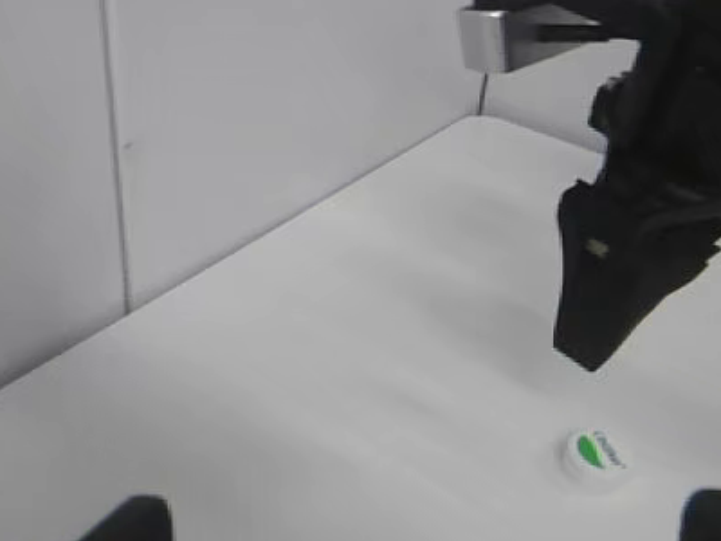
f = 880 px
**How far is the point at x=303, y=165 from the point at x=235, y=64, in mm?**
110

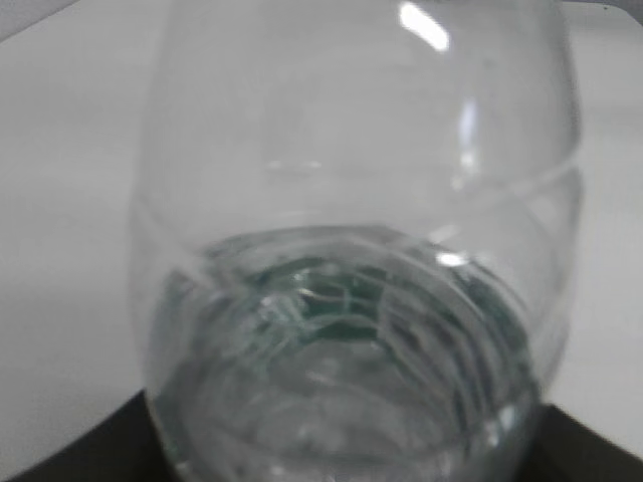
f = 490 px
**How far is the point at x=86, y=82 from the point at x=72, y=424, in mm?**
294

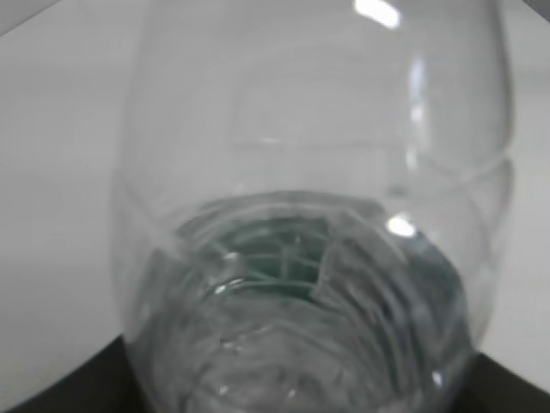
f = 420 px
**How far is the point at x=265, y=108 from the point at x=335, y=54, in mm?**
112

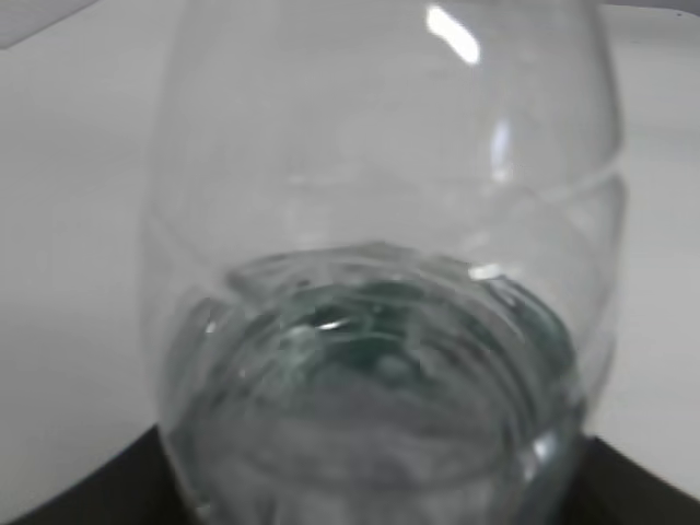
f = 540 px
**How far is the point at x=598, y=369 from the point at x=203, y=82, in mm?**
317

